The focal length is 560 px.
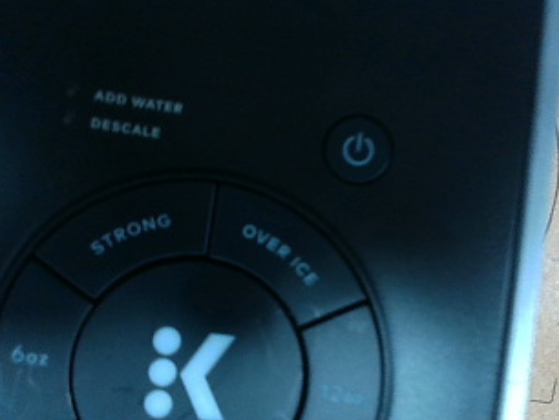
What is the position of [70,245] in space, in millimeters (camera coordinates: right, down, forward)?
(-35, 6, 95)

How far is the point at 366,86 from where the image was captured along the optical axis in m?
0.099

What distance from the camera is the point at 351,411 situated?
9.7 centimetres

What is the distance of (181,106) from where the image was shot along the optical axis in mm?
97

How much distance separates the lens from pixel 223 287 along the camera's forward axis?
0.315ft

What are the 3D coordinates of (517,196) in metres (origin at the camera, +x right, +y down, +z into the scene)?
(0.043, -0.002, 0.101)

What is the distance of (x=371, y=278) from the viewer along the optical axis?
98 millimetres

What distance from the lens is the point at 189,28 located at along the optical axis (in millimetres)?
98

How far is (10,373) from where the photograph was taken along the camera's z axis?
0.094m

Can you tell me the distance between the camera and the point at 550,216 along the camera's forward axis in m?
0.415

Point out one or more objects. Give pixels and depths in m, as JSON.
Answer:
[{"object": "power button", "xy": [360, 150], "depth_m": 0.099}]

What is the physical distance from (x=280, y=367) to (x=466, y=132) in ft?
0.174

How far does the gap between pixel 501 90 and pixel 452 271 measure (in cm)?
3.4

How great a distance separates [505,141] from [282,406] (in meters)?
0.061
